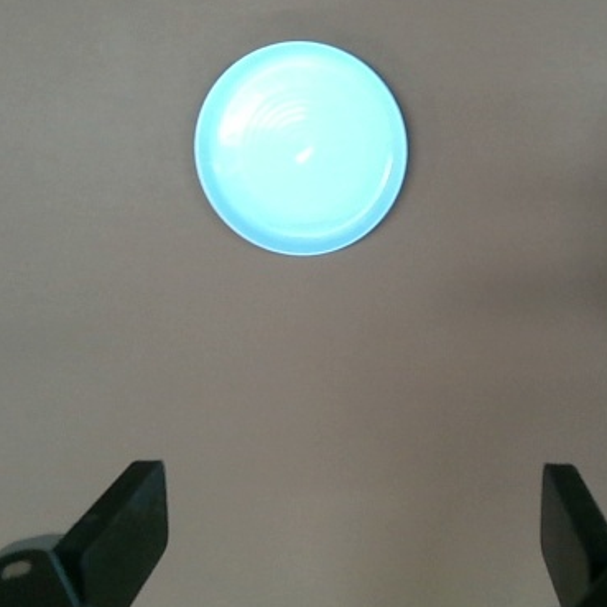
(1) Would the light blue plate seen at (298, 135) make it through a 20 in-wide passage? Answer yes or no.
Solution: Yes.
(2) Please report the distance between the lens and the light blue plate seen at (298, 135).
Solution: Approximately 0.566 m.
